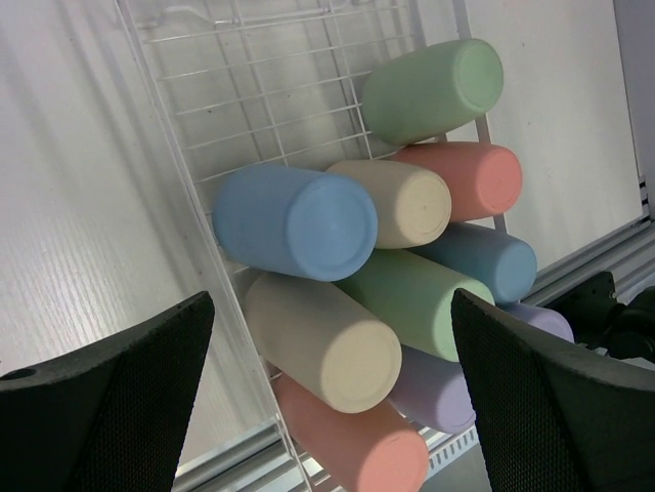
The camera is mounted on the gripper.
Query: Hey, is the hand aimed at the blue cup at (x=301, y=222) to within about 2 centimeters?
Result: no
Query: Hey, is the hand aimed at the beige cup at (x=310, y=330) to within about 5 centimeters?
Result: no
